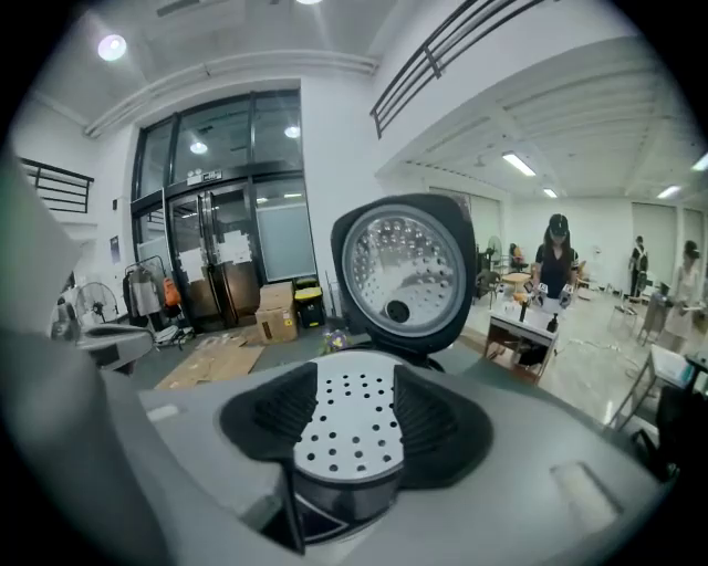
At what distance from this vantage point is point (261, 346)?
79.37 inches

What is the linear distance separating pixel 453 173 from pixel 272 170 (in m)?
3.82

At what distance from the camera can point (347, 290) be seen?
1.178 ft

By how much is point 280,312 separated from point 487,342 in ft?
7.81

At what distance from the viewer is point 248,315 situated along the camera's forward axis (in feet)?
8.81

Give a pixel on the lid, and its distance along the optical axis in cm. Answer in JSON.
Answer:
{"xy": [401, 271], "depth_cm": 26.9}

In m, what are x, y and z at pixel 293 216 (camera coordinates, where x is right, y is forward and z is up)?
(-1.069, 2.665, 1.182)

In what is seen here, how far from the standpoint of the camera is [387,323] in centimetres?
32.3

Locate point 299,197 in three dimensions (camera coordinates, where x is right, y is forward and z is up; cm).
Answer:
(-98.3, 263.3, 152.2)

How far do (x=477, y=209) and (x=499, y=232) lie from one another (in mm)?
1435

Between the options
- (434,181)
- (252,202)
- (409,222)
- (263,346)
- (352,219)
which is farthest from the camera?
(434,181)

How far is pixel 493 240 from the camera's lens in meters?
3.55

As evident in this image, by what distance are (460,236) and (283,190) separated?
10.284 ft

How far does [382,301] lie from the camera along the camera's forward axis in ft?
1.04

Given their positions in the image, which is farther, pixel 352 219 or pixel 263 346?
pixel 263 346

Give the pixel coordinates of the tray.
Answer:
(349,426)

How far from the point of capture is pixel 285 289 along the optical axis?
2451 millimetres

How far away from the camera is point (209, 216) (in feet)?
7.03

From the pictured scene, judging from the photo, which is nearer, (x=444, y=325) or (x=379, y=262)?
(x=444, y=325)
